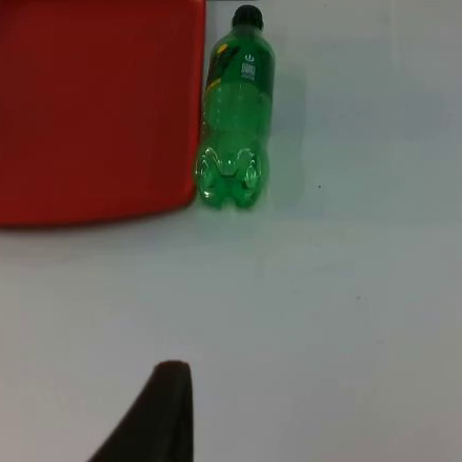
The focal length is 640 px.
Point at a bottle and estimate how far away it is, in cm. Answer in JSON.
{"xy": [232, 162], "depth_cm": 48.1}
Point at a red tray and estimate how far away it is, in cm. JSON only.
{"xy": [61, 118], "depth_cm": 60.0}
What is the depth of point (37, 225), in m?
0.516
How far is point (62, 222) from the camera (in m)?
0.489
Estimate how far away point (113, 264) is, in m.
0.487
